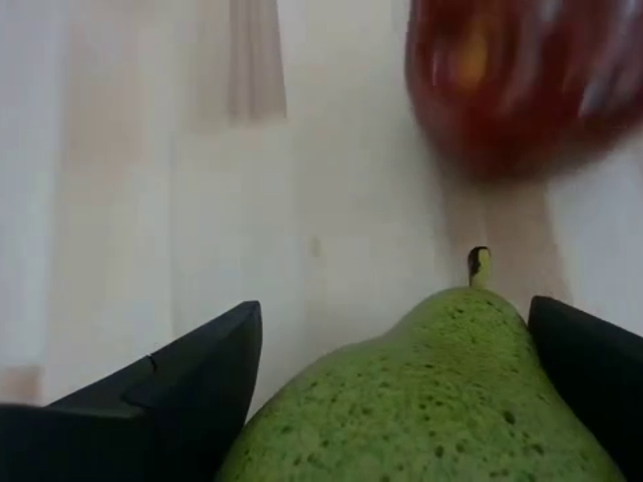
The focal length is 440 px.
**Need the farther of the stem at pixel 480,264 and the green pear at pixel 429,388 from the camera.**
The stem.

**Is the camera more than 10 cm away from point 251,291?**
Yes.

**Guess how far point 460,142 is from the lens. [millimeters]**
130 mm.

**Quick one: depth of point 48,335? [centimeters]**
15.0 cm.

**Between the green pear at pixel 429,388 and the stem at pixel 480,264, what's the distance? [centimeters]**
8.8 cm.

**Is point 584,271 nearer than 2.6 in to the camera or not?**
No.

